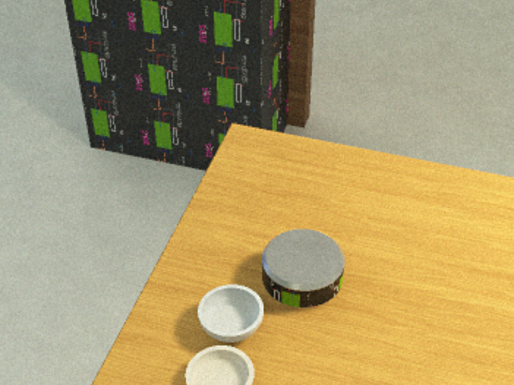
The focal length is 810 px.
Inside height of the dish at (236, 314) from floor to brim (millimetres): 19 millimetres
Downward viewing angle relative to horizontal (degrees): 43°
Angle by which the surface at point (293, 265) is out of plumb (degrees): 90°
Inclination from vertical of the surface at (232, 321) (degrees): 90°
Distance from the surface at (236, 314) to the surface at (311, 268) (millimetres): 87 millimetres
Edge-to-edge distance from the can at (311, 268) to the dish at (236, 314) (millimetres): 19 millimetres
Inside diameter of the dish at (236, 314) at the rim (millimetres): 56 millimetres
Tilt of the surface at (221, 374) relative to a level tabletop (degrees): 0°
